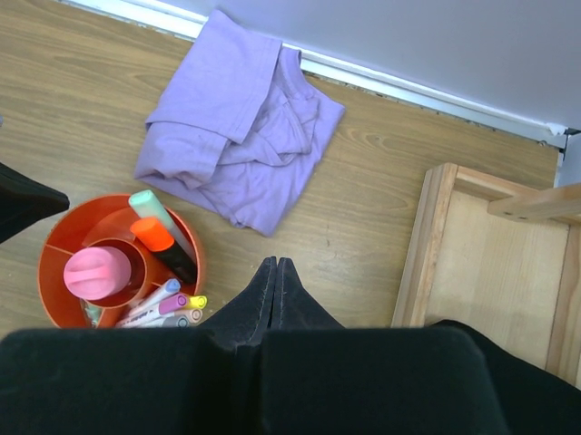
<question>Looking at this photo, is the spot at (523, 397) farther from the camera than the spot at (190, 209)? True or false?</question>
<answer>false</answer>
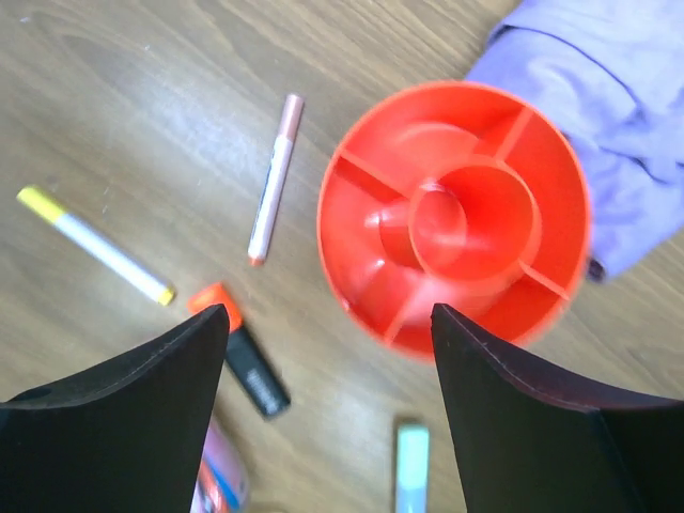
<question>Looking at this photo, is the spot at (640, 186) farther from the camera than the spot at (524, 237)? True or false?</question>
<answer>true</answer>
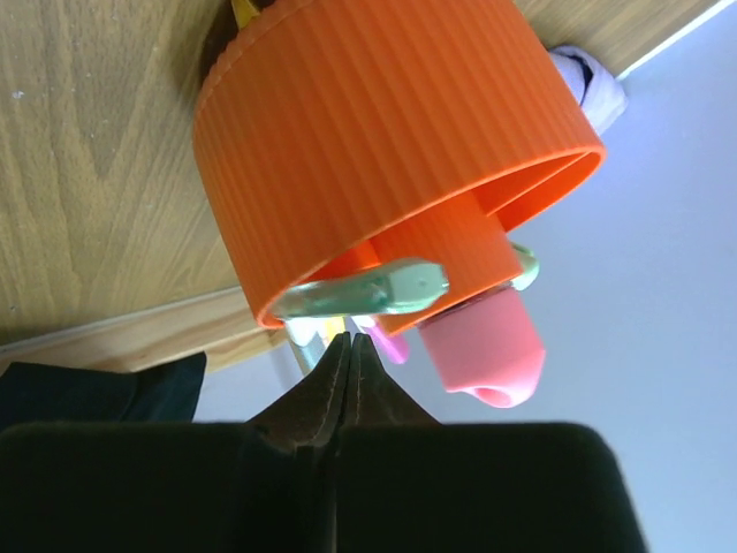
<question>Looking at this photo, is the spot at (289, 65) farther from the camera than the spot at (469, 275)? True or false?</question>
<answer>false</answer>
